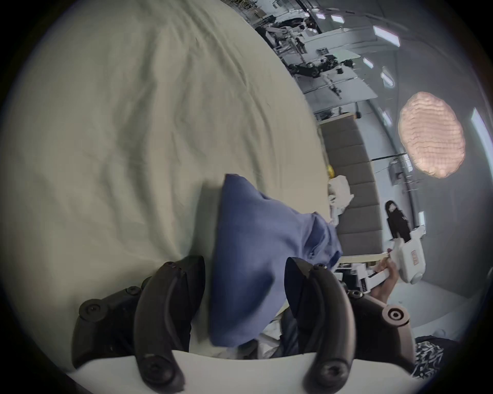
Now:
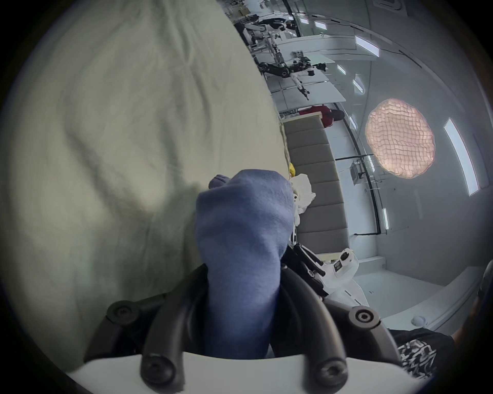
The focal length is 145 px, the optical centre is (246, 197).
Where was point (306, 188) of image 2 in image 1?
[344, 189]
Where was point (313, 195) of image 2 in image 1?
[352, 196]
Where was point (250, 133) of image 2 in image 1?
[294, 139]
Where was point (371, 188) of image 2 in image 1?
[408, 190]
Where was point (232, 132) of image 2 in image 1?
[282, 140]
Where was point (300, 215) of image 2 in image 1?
[339, 215]
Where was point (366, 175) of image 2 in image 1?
[403, 175]
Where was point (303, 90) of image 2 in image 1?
[334, 89]
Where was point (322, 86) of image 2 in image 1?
[352, 83]
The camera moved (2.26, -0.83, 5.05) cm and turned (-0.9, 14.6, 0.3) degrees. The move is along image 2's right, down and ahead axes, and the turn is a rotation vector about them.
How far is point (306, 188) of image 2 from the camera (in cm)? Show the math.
Same point in image 1: (344, 189)
Lens distortion: too large to triangulate
Depth ~ 83.6 cm
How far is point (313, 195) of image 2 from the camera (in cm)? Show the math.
Same point in image 1: (352, 196)
Lens distortion: too large to triangulate
Depth ~ 86.3 cm
